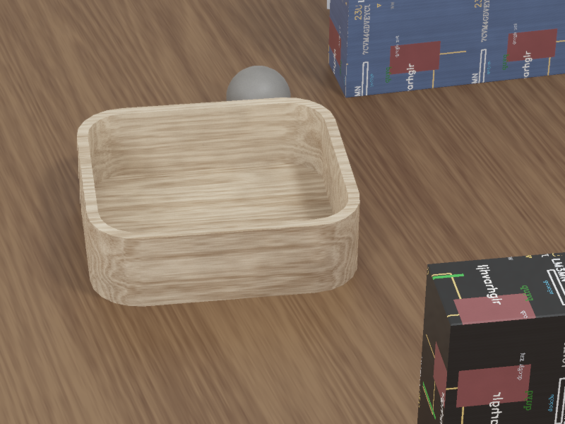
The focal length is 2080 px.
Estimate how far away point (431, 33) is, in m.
1.665
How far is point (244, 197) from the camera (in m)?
1.555
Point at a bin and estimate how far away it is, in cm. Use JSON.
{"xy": [216, 189], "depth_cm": 156.4}
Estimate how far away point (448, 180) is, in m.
1.583
